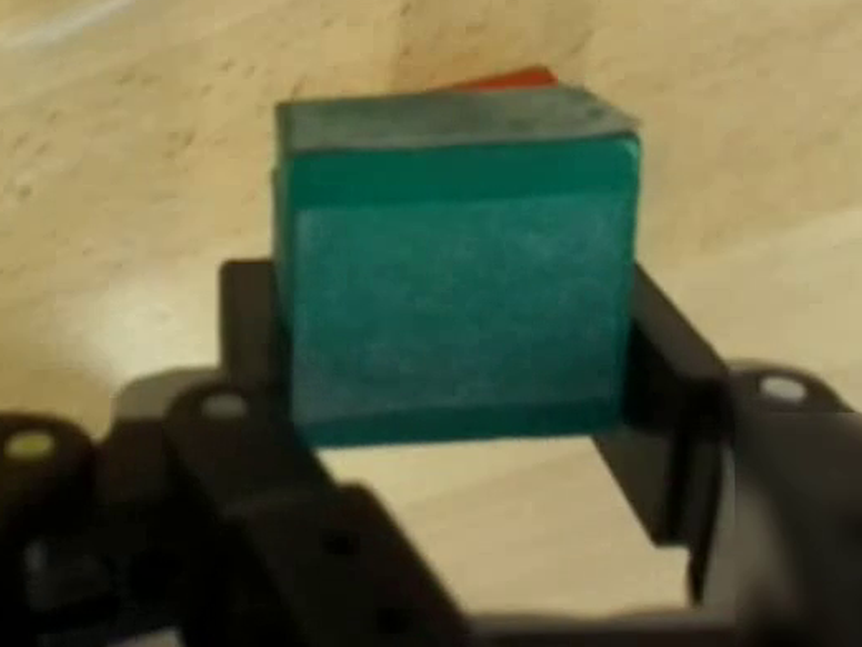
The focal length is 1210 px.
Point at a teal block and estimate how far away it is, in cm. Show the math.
Pixel: (461, 284)
Opposite edges: (277, 274), (634, 257)
Span in the image = √((634 - 277)² + (274 - 257)²) = 357 px
Physical span ≈ 4.4 cm
Distance = focal length × physical span / span in the image = 1210 × 4.4 / 357 = 14.9 cm
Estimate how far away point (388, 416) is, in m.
0.152
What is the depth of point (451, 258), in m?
0.148
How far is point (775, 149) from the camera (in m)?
0.252
